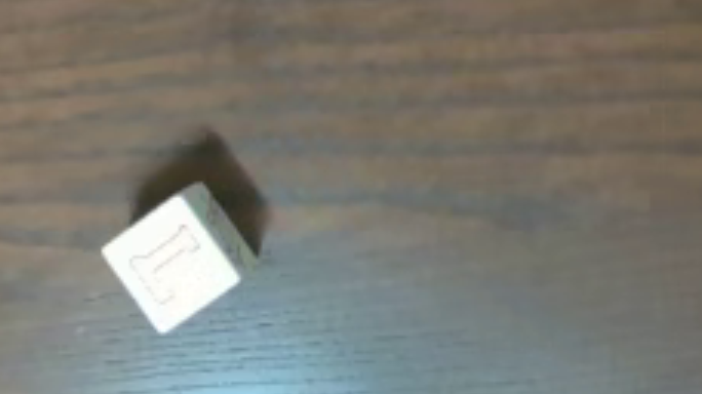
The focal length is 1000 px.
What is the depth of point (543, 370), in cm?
30.1
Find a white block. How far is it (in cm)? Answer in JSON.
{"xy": [177, 257], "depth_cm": 28.2}
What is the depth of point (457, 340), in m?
0.304
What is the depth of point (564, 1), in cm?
28.7
